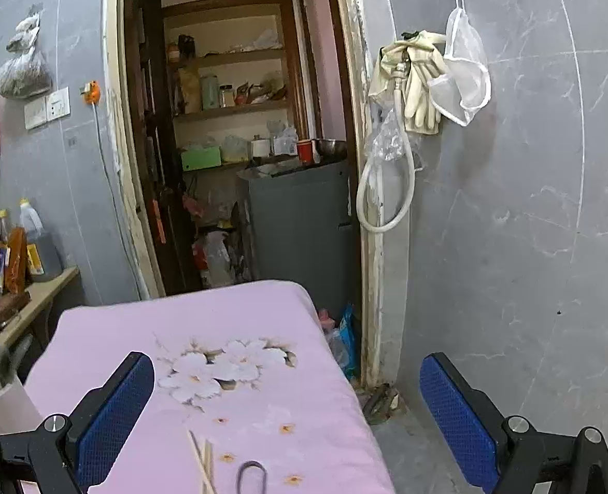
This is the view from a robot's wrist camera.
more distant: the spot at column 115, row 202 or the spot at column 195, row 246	The spot at column 195, row 246.
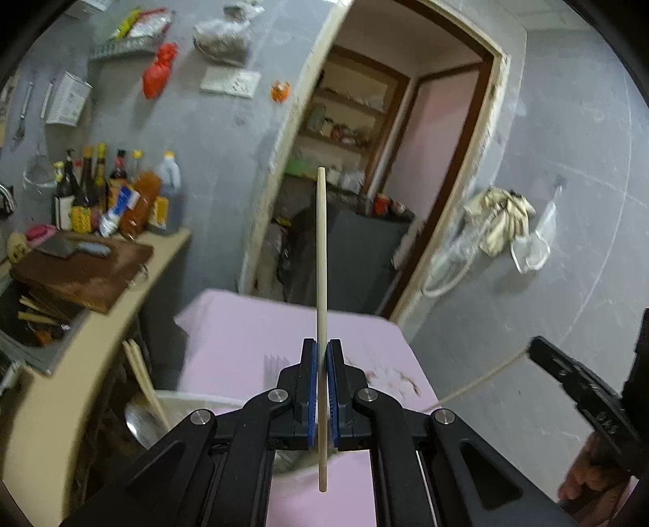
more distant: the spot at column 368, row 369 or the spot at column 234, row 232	The spot at column 234, row 232.
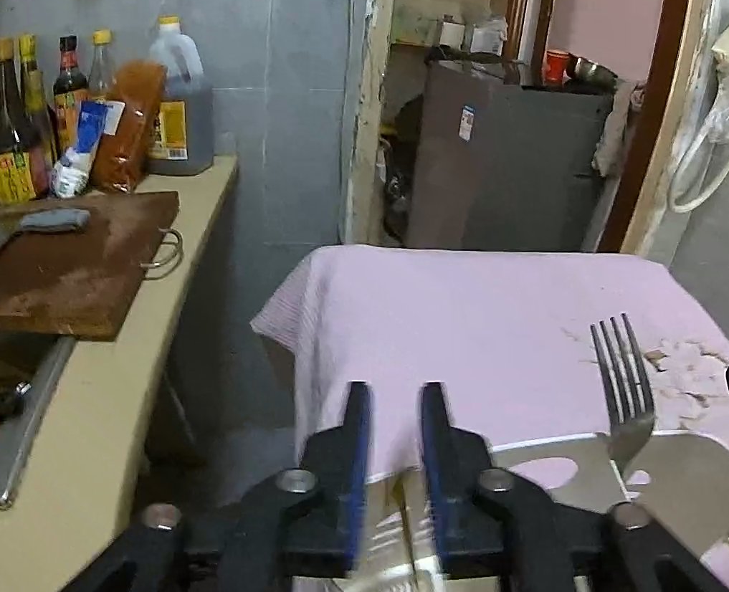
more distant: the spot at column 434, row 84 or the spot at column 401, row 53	The spot at column 401, row 53.
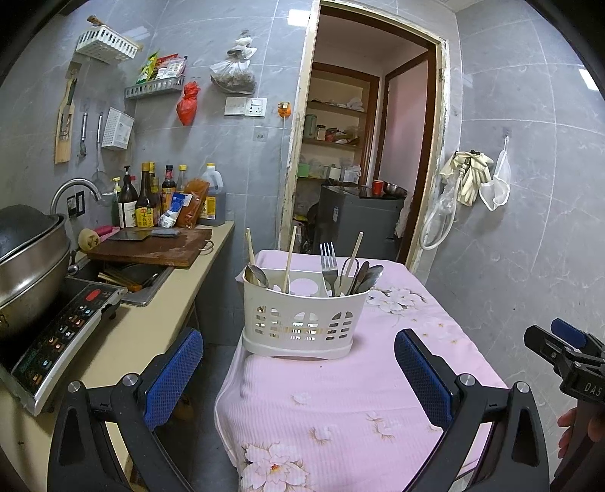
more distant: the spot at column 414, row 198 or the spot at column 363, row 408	The spot at column 414, row 198.
